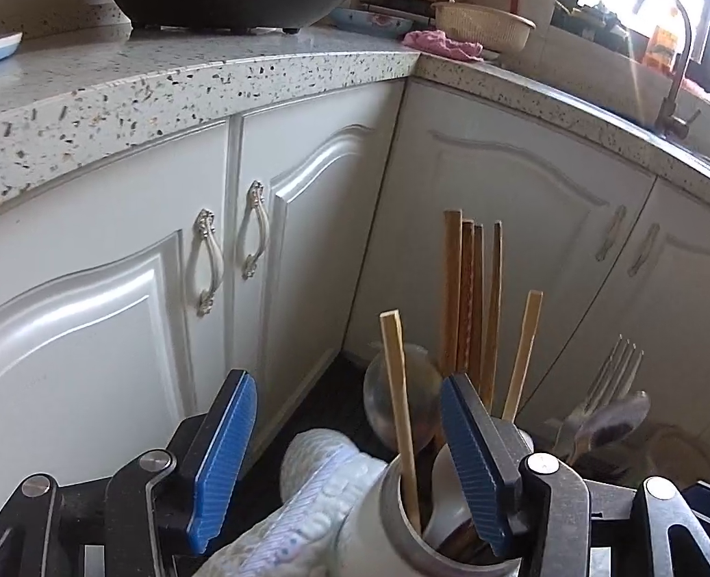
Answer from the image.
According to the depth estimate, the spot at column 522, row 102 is 0.571 m from the camera.
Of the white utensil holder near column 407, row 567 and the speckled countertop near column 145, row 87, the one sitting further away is the speckled countertop.
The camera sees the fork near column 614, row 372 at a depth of 0.177 m.
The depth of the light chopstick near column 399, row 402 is 0.177 m.
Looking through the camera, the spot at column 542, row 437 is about 0.918 m away.
